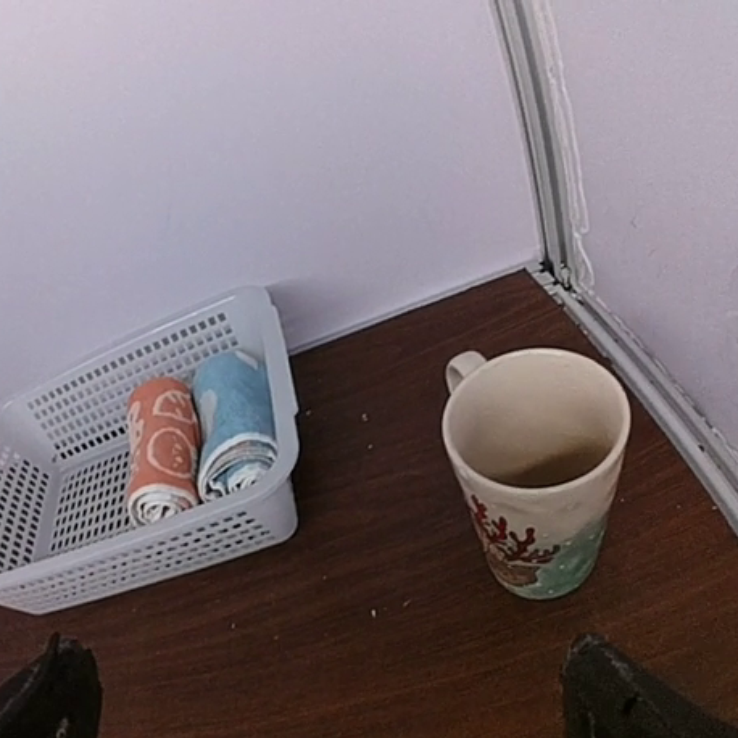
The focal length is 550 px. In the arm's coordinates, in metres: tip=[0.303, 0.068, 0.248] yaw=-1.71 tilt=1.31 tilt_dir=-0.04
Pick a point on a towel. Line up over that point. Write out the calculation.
Towel: at (231, 382)
Going straight down, the gripper lands: below the image
Error right in the image ≈ -0.143 m
Error up in the image ≈ 0.326 m
Image right, in the arm's axes = (cos(yaw), sin(yaw)) = (cos(-1.71), sin(-1.71)) = (-0.139, -0.990)
Image up, in the arm's axes = (-sin(yaw), cos(yaw)) = (0.990, -0.139)
Move = error right · image right + error up · image up = -0.143 · (-0.139, -0.990) + 0.326 · (0.990, -0.139) = (0.343, 0.096) m
Target = tip + move = (0.303, 0.068) + (0.343, 0.096) = (0.646, 0.164) m
Distance to move = √(0.343² + 0.096²) = 0.356 m
Lined up before moving (within 0.02 m)? 0.356 ≥ 0.02, so no
